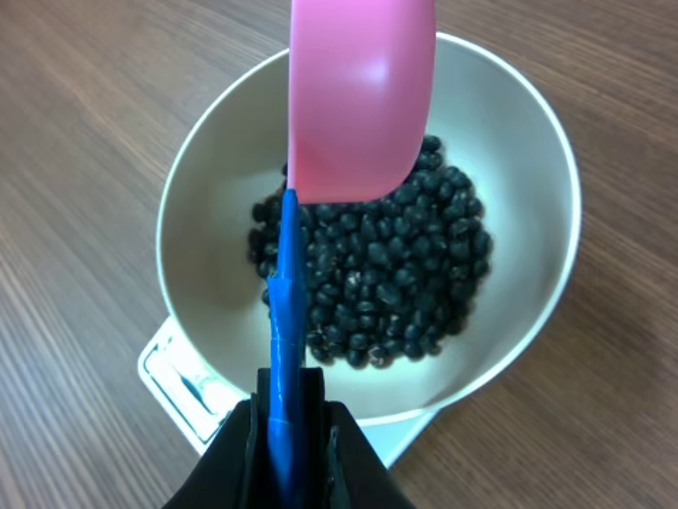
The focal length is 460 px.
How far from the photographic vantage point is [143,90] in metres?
0.373

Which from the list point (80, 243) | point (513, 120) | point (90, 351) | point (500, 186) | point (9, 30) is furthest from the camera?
point (9, 30)

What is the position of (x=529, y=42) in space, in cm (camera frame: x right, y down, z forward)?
(11.8, -13.2, 29.9)

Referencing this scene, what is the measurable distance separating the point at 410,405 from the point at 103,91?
374mm

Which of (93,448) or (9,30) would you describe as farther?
(9,30)

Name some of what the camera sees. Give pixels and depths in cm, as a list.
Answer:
- bowl [198,243]: 22.1 cm

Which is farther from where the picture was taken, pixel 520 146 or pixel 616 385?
pixel 616 385

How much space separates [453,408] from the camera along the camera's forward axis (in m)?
0.248

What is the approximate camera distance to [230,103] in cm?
21.6

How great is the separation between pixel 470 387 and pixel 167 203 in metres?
0.148

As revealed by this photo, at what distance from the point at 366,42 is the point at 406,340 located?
14.2cm

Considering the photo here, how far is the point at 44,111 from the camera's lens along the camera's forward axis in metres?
0.397

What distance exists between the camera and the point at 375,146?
0.121 metres

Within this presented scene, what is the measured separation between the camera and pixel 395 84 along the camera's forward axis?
0.113m

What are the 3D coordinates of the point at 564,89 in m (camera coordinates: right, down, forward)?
(0.132, -0.097, 0.285)

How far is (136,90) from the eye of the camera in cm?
37.5

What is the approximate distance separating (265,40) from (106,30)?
0.173 m

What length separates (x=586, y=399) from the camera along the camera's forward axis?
236 mm
